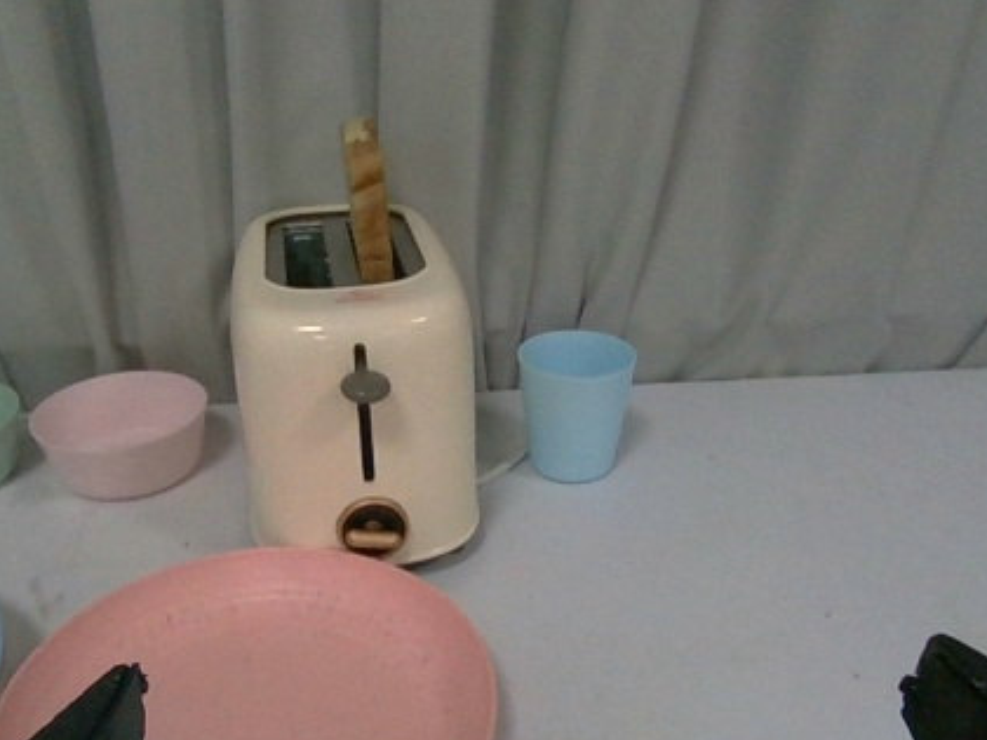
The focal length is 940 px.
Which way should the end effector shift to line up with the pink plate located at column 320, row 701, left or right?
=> left
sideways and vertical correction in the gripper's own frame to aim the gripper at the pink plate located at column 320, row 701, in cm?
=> 5.4 left, then 26.5 down
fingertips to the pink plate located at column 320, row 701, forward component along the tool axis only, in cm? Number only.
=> 26.5
